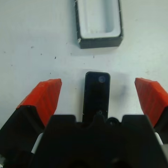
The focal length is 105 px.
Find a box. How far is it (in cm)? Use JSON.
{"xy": [98, 20], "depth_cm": 12.7}
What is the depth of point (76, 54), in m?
0.129
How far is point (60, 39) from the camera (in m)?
0.129
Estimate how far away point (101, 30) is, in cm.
12.7
